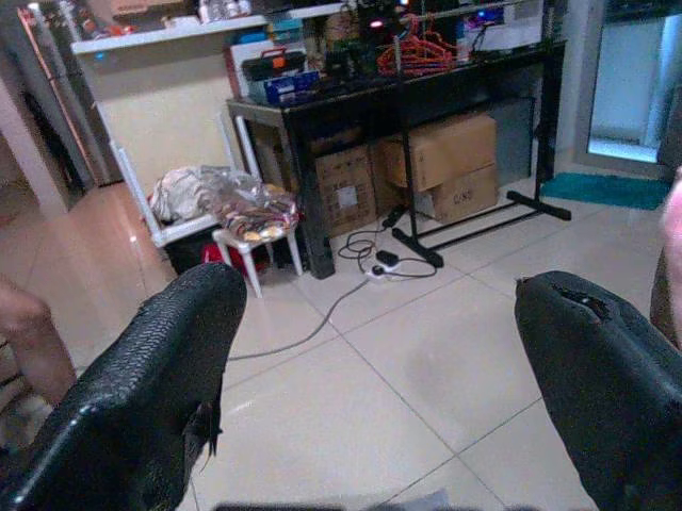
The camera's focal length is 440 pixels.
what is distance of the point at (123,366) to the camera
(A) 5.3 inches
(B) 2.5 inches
B

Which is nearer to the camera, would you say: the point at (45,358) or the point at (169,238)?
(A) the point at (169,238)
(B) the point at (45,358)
B

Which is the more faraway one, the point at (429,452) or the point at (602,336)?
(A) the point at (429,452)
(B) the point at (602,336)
A

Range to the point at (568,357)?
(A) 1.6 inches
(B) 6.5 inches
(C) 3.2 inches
C

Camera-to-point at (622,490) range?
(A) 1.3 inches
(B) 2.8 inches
B

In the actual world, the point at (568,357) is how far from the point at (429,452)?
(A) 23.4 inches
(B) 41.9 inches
B

